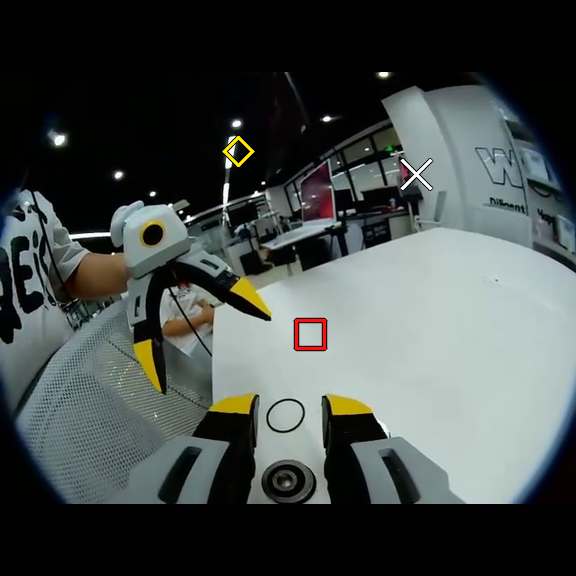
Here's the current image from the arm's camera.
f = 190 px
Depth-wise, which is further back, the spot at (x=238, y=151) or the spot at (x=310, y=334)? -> the spot at (x=238, y=151)
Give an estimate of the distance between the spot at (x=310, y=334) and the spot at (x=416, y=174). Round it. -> 245cm
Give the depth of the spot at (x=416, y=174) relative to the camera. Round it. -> 150cm
